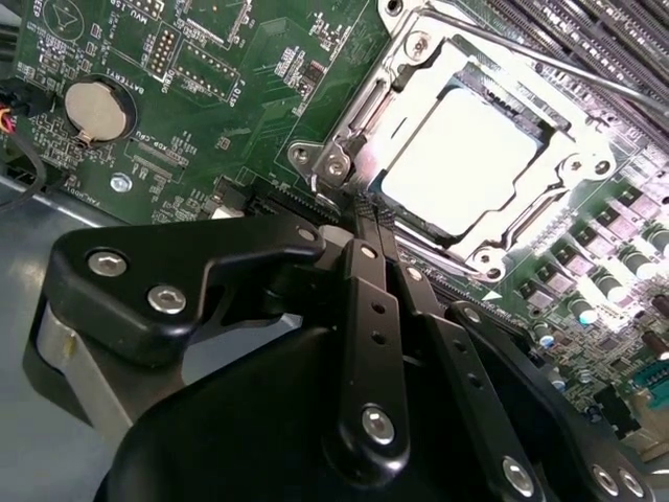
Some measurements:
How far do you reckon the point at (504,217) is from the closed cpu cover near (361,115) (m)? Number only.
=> 0.066
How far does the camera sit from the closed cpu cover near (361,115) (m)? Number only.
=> 0.136
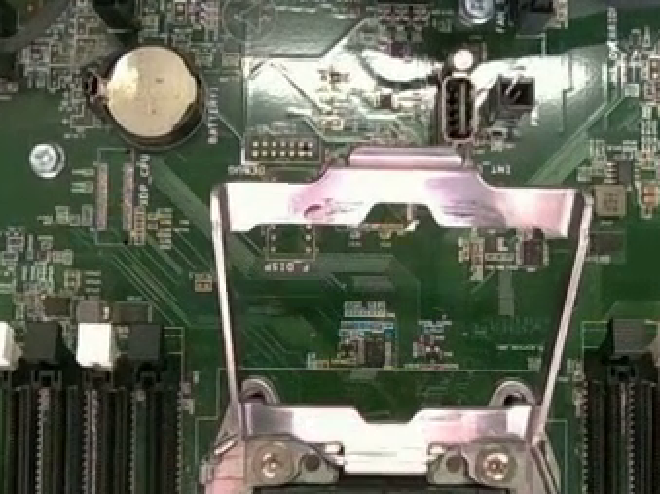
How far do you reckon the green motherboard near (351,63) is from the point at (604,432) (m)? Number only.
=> 0.097
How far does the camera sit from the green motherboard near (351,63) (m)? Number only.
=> 0.173
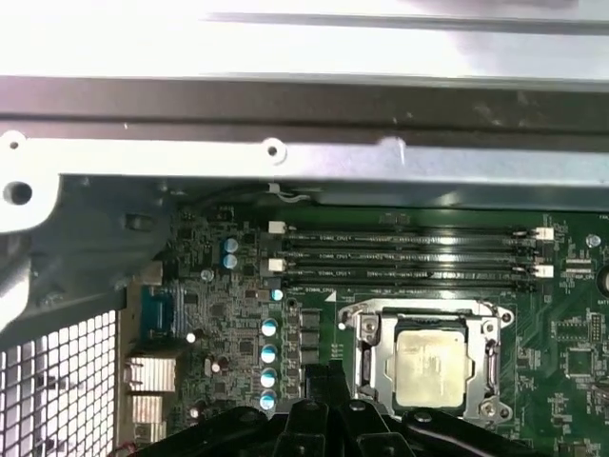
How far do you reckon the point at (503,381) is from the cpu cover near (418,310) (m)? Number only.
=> 0.067
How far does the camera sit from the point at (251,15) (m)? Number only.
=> 0.246
